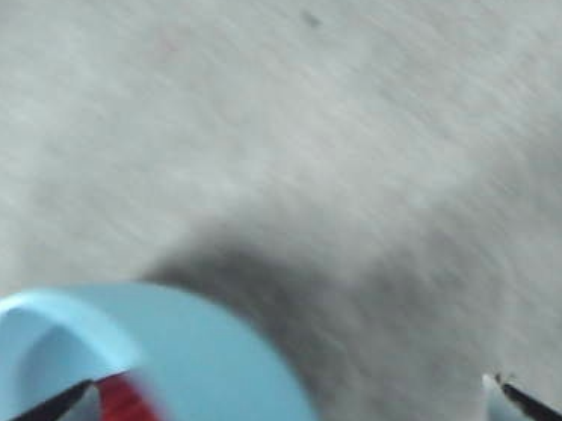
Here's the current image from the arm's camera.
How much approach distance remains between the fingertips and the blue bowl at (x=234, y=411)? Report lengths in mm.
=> roughly 45 mm
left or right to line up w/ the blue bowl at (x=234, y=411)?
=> left
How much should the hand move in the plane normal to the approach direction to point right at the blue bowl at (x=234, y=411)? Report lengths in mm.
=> 17 mm left / 33 mm down
